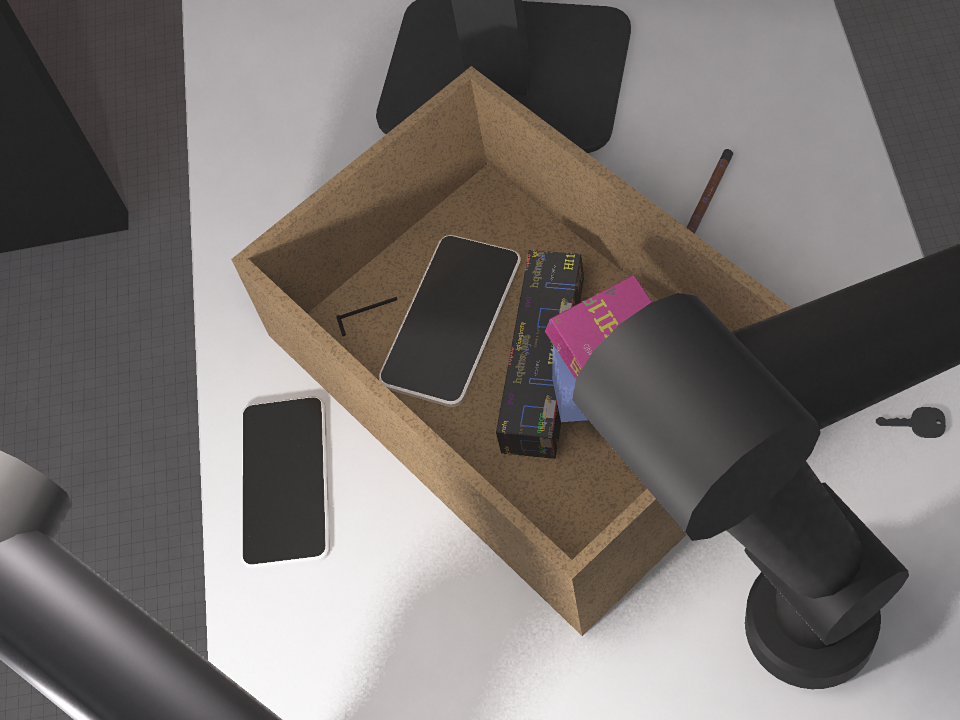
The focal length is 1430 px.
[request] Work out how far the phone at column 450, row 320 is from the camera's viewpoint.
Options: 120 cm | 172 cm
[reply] 120 cm
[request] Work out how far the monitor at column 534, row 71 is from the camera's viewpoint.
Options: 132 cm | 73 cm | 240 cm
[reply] 132 cm
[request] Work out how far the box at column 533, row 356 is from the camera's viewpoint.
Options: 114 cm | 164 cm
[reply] 114 cm
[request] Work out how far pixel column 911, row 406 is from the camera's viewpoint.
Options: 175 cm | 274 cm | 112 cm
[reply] 112 cm
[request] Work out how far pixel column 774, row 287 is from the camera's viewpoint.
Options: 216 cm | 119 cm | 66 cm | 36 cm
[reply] 119 cm
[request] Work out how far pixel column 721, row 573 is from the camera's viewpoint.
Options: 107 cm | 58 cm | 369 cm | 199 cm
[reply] 107 cm
